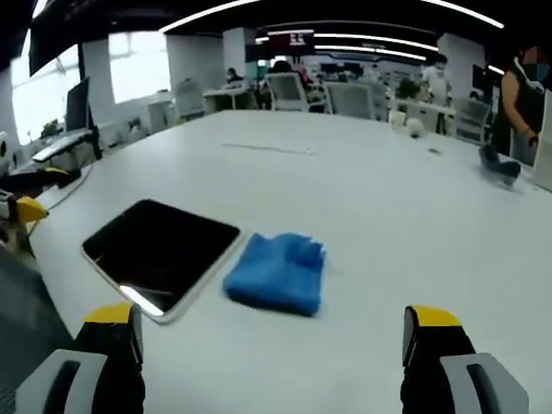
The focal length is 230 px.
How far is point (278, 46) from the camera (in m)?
2.52
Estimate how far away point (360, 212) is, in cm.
32.6
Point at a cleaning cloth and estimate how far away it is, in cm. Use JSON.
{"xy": [274, 272], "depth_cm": 21.6}
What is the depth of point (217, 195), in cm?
39.3
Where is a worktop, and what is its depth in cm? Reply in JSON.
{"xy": [369, 211], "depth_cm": 32.7}
